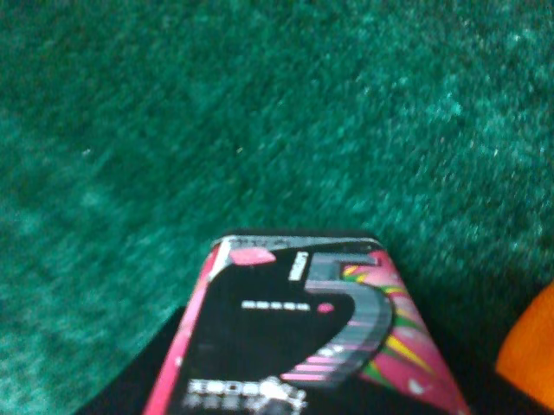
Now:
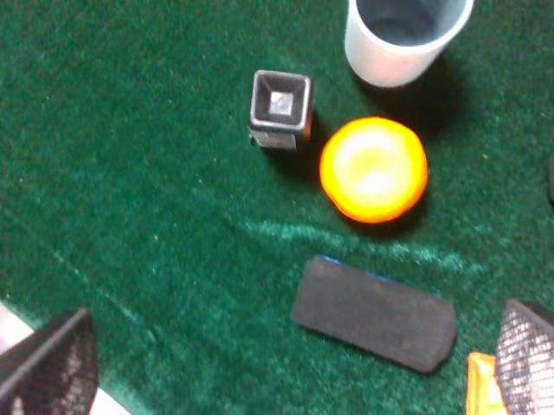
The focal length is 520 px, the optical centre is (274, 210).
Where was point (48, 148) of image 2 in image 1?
out of view
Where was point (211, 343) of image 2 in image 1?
out of view
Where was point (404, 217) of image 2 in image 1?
out of view
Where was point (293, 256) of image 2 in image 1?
out of view
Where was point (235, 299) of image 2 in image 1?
out of view
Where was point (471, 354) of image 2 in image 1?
out of view
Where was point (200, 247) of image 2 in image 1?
out of view
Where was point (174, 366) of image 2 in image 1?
out of view
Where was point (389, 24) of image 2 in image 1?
out of view
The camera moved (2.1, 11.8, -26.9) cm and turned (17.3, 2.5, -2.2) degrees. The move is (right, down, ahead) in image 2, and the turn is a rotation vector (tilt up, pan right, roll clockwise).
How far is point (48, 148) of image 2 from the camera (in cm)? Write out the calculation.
Same point in image 1: out of view, so can't triangulate
Estimated depth ≈ 43.0 cm
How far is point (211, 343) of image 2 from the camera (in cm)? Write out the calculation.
Same point in image 1: out of view, so can't triangulate
Estimated depth ≈ 41.8 cm
